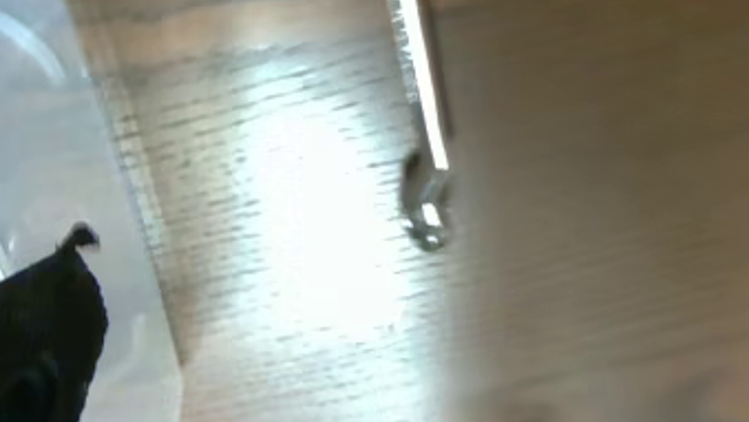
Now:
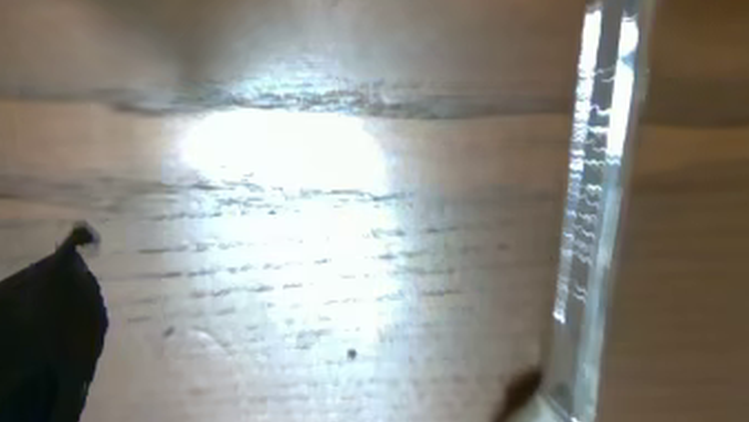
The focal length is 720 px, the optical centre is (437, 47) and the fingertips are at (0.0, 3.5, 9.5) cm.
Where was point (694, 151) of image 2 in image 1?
out of view
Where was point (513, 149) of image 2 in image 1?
[361, 4]
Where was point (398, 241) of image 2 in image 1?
[312, 76]
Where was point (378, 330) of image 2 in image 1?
[312, 139]
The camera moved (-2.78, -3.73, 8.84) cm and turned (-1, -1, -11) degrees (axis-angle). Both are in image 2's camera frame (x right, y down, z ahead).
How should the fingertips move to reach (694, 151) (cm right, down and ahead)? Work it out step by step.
Match in image 1: out of view, so can't triangulate
Depth by eye ≈ 12.3 cm
Right of the camera = (x − centre x) × depth / focal length = (694 − 437) × 12.3 / 720 = 4.4 cm
Down from the camera = (y − centre y) × depth / focal length = (151 − 47) × 12.3 / 720 = 1.8 cm
Offset = (right, down, depth) − fingertips = (4.4, 1.8, 12.3) − (0.0, 3.5, 9.5) = (4.4, -1.7, 2.8) cm
Between the fingers? no
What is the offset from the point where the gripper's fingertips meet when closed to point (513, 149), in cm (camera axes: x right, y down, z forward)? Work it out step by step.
Match in image 1: (361, 4)
Lens distortion: small
With the camera's turn undone = (361, 4) rotated by (1, 1, 11) degrees = (384, -21)
Parallax in y = -21 − 149 = -170 px
Pixels from centre = -21 − 47 = -68 px
Depth = (focal length × move down − pixels from centre × move ahead) / parallax = (720 × (-3.73) − (-68) × 8.84) / (-170) = (-2685.6 − (-601.12)) / (-170) = -2084.48 / (-170) = 12.3 cm
Right of the camera = (x − centre x) × depth / focal length = (513 − 437) × 12.3 / 720 = 1.3 cm
Down from the camera = (y − centre y) × depth / focal length = (149 − 47) × 12.3 / 720 = 1.7 cm
Offset = (right, down, depth) − fingertips = (1.3, 1.7, 12.3) − (0.0, 3.5, 9.5) = (1.3, -1.8, 2.8) cm
Between the fingers? no
